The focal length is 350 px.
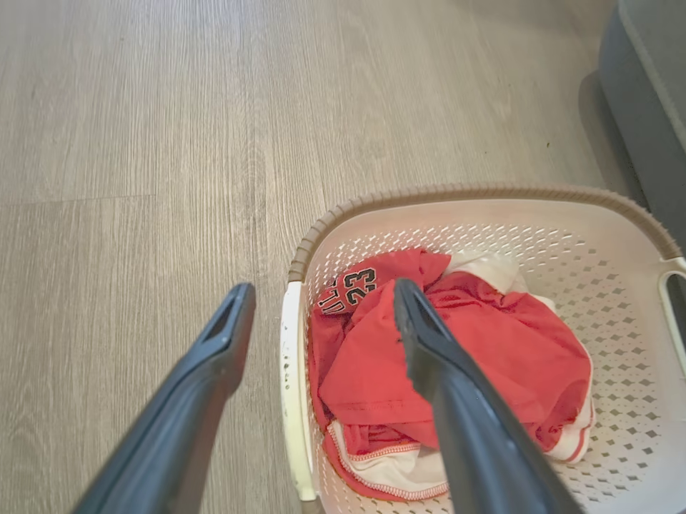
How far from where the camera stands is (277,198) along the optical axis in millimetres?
404

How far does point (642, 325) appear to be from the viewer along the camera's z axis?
11.19 inches

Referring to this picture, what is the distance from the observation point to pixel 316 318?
31.3 cm

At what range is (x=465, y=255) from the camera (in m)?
0.339

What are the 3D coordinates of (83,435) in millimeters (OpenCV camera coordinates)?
(-227, 157, 296)

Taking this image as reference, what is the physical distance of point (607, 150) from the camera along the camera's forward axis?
19.13 inches

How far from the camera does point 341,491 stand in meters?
0.266

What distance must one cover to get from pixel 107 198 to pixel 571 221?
0.463 m

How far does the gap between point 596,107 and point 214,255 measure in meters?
0.574

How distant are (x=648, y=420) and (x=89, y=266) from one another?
0.521 meters

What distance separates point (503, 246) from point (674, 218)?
0.712 ft

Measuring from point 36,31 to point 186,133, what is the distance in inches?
10.65

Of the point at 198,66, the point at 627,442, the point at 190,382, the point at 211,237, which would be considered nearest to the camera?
the point at 190,382

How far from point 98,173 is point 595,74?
71.2 cm

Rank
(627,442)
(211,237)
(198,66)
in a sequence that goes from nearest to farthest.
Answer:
(627,442)
(211,237)
(198,66)

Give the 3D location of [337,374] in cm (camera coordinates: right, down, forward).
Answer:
(-0.5, 9.8, 29.5)

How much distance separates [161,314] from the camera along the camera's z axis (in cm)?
34.1

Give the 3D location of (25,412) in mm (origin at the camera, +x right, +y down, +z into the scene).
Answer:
(-281, 139, 296)

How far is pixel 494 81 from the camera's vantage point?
1.645 ft

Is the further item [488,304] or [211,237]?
[211,237]

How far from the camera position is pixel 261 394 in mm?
334

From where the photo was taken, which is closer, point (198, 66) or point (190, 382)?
point (190, 382)
